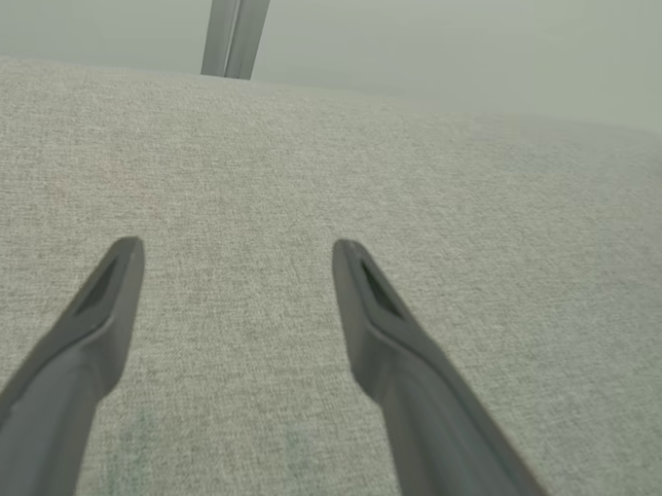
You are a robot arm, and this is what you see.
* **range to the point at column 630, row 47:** 35.3 in
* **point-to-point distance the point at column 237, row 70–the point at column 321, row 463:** 24.3 in
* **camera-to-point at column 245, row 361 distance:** 6.3 in
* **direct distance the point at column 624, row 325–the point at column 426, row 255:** 3.8 in
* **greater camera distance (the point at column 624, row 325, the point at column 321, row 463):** The point at column 624, row 325
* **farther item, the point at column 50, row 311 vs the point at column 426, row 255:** The point at column 426, row 255
